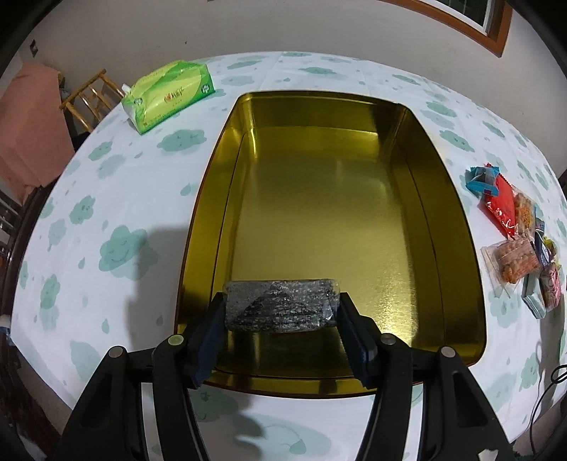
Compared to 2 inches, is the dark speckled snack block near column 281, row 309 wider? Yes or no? no
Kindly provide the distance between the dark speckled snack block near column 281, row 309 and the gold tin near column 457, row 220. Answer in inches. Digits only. 5.2
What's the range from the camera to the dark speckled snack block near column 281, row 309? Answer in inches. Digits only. 4.1
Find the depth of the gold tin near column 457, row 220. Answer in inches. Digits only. 4.6
